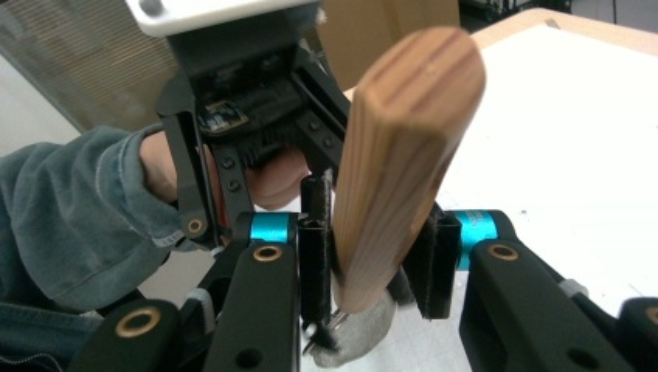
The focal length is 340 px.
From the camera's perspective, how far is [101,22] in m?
2.151

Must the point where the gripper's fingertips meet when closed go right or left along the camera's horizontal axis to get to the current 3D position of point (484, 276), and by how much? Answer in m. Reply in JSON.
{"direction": "right", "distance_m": 0.020}

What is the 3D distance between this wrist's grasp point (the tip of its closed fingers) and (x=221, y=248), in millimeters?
60

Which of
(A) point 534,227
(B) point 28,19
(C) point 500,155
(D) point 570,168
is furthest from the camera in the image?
(B) point 28,19

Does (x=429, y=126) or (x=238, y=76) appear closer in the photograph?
(x=429, y=126)

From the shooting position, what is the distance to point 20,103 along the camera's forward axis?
2.157 meters

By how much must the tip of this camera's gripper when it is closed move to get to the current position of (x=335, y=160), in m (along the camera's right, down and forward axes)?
(-0.006, -0.018, 0.037)

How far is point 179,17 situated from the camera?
4.30 inches

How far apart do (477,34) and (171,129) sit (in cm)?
60.8

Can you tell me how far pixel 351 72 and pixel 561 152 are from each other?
5.483 ft

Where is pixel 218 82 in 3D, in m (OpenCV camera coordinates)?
(-0.046, -0.042, 0.139)

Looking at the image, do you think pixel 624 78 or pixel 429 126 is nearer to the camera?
pixel 429 126

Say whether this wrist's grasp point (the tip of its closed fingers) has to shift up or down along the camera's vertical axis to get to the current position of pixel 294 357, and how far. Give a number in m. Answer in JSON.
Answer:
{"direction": "down", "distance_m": 0.017}

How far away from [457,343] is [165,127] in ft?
0.749

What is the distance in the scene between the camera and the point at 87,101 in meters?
2.408

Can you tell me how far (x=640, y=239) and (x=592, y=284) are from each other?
5.3 centimetres

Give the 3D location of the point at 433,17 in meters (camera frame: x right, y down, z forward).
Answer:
(0.549, -0.884, 1.769)

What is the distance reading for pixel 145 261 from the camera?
29.9cm

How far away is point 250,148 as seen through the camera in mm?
159

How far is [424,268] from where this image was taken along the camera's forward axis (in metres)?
0.083

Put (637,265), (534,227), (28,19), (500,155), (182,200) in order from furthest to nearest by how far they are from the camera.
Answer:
1. (28,19)
2. (500,155)
3. (534,227)
4. (637,265)
5. (182,200)

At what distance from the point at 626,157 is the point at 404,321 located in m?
0.244

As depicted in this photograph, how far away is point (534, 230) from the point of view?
10.85 inches

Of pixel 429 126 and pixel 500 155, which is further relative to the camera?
pixel 500 155

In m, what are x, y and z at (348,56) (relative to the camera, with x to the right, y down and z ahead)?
(0.103, -0.700, 1.828)

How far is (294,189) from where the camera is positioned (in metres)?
0.214

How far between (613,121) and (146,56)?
8.727 feet
